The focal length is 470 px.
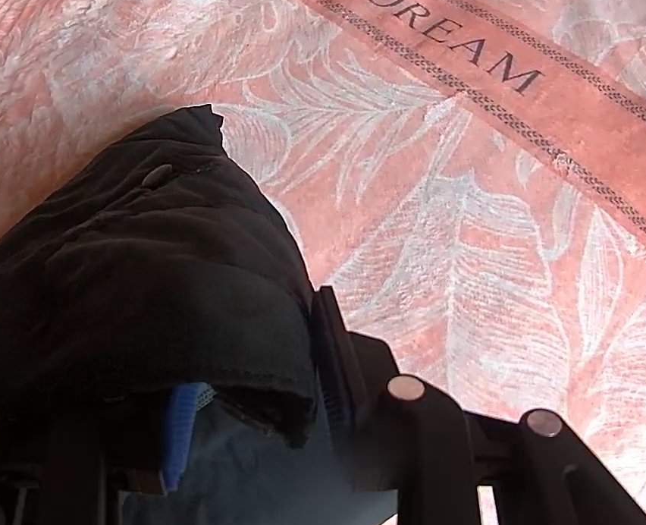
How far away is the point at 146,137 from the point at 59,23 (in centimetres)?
37.4

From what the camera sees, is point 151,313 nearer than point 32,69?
Yes

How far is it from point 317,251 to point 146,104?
0.24 meters

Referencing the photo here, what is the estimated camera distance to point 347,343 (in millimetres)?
98

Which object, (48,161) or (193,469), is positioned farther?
(48,161)

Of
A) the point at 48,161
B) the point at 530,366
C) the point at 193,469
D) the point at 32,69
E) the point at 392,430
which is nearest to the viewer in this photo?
the point at 392,430

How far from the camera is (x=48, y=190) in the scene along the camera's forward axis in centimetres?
38.7

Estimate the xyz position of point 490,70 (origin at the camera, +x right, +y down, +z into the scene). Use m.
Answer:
(0.161, -0.169, 0.385)

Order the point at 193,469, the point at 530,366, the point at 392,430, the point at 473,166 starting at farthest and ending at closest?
the point at 473,166 → the point at 530,366 → the point at 193,469 → the point at 392,430

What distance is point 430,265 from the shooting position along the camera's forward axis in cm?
32.2

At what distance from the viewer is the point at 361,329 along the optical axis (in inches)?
12.32

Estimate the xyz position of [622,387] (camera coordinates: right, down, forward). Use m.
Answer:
(0.213, 0.096, 0.272)

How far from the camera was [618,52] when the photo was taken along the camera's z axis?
0.37 metres

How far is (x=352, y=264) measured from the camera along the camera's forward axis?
0.33 m

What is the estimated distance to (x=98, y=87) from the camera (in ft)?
1.44

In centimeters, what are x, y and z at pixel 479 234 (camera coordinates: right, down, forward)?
(11.5, -1.8, 32.7)

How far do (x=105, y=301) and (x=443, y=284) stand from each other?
0.26 m

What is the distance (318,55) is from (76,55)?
30.7 cm

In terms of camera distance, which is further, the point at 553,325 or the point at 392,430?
the point at 553,325

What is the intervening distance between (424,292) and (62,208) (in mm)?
264

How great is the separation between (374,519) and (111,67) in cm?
49.9

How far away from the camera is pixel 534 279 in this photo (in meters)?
0.31

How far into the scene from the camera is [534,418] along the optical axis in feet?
0.25
